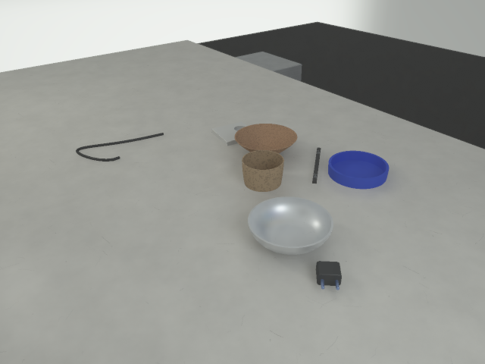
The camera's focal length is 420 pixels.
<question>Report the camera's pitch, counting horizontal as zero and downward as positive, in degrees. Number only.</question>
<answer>32</answer>
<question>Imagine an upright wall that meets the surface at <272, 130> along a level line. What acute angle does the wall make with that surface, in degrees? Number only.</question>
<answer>45</answer>
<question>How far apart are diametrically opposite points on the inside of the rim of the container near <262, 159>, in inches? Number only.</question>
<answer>2.9</answer>
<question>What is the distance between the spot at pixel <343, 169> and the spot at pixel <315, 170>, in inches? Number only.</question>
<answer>2.2</answer>
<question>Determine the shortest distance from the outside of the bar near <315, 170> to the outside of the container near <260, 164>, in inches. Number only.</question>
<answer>2.2</answer>
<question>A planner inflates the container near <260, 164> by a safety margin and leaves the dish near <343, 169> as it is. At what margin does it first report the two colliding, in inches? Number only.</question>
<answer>3.6</answer>
